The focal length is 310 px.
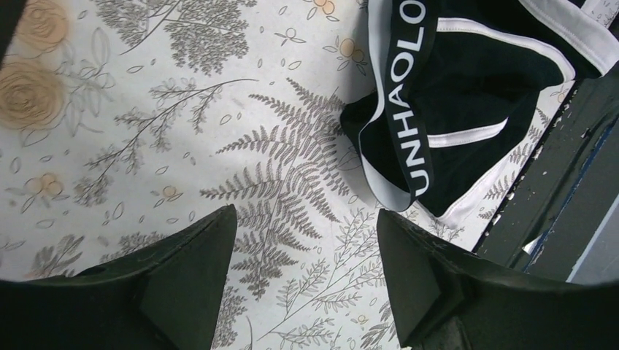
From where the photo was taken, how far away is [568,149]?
298mm

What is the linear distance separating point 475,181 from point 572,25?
0.404 ft

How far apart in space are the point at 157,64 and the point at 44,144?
78 mm

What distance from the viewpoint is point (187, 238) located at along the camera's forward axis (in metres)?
0.102

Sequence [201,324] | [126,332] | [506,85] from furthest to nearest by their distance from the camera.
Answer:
[506,85] → [201,324] → [126,332]

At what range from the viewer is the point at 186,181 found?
20.3cm

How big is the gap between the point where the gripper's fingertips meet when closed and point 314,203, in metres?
0.082

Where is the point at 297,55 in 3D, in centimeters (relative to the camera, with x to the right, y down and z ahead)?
(-0.9, -8.4, 21.3)

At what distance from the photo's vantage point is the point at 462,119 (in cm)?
22.6

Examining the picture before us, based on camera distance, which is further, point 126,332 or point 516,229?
point 516,229

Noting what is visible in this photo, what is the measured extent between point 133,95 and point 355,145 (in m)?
0.142

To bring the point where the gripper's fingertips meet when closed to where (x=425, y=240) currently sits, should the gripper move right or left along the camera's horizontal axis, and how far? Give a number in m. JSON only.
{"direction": "right", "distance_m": 0.039}

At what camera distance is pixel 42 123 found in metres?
0.177

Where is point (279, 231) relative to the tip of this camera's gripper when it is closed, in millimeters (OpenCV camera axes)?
(-21, 20, 77)

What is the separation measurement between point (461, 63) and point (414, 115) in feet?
0.150

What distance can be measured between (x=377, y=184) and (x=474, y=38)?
0.117 metres

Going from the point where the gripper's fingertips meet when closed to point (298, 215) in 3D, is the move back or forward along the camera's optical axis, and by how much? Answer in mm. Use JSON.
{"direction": "forward", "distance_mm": 79}

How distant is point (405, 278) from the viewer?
10.8cm

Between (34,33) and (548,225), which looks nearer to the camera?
(34,33)

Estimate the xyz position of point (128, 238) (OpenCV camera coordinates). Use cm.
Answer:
(-11.6, 3.8, 19.8)

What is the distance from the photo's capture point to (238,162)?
211 millimetres

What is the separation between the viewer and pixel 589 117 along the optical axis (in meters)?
0.300

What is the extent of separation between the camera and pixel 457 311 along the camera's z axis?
70 millimetres

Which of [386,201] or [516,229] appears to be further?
[516,229]

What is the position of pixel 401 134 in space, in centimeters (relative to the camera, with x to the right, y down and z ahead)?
(6.2, -3.0, 21.6)

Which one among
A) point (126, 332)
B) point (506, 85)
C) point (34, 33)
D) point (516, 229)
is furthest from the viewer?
point (516, 229)
